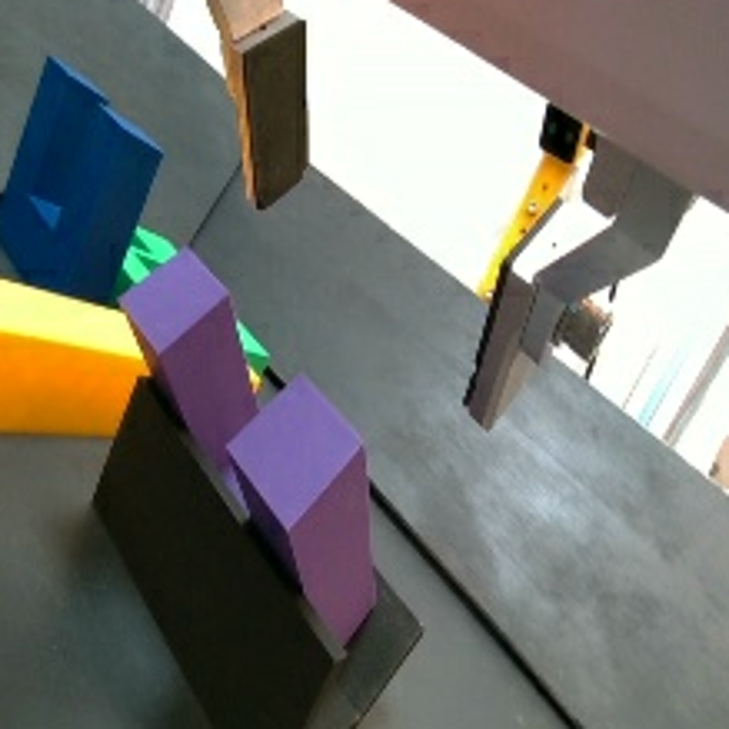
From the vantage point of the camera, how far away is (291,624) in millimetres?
161

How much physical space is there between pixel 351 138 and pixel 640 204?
27.52 inches

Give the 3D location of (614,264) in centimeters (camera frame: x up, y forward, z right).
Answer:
(1.3, 9.3, 4.3)

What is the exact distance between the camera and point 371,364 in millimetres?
477

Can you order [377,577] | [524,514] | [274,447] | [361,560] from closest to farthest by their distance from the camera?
[274,447] < [361,560] < [377,577] < [524,514]

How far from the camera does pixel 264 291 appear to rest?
20.76 inches

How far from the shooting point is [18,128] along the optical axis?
40.2 cm

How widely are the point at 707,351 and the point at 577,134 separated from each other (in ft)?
0.634

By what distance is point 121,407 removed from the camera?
0.256 metres

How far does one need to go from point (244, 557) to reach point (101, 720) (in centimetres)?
5.5

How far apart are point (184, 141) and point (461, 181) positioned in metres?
0.341

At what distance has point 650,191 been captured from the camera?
0.085 meters

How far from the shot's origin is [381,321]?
50.5 cm

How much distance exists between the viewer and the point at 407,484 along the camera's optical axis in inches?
16.27

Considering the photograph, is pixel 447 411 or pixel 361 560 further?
pixel 447 411

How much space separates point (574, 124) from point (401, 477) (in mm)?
314

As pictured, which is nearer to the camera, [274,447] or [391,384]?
[274,447]

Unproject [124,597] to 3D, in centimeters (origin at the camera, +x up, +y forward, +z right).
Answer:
(-6.6, 19.0, -9.0)

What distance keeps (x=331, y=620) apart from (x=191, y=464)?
0.224 feet

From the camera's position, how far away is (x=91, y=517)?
0.209 metres

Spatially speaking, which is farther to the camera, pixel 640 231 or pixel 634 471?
pixel 634 471

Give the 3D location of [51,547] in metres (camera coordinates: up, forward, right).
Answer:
(-0.051, 0.186, -0.116)

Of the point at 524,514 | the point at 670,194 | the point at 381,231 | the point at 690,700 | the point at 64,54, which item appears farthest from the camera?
the point at 381,231
